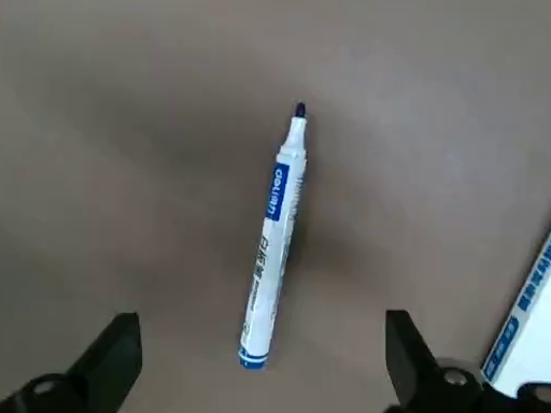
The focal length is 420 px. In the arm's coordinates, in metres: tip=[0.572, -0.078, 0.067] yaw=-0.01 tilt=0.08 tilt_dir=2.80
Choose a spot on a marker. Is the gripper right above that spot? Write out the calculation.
Marker: at (290, 167)
Where the gripper would land: (280, 269)
Gap right in the picture ≈ 0.004 m
Gap up in the picture ≈ 0.051 m
Picture right, in the arm's axes = (cos(yaw), sin(yaw)) = (cos(-0.01), sin(-0.01)) = (1.000, -0.010)
Picture up, in the arm's axes = (-sin(yaw), cos(yaw)) = (0.010, 1.000)
Move = gap right · picture right + gap up · picture up = 0.004 · (1.000, -0.010) + 0.051 · (0.010, 1.000) = (0.005, 0.051) m
Target = tip + move = (0.572, -0.078) + (0.005, 0.051) = (0.577, -0.027) m
Distance to move = √(0.005² + 0.051²) = 0.051 m
Lined up (within 0.02 m)? 0.051 ≥ 0.02, so no
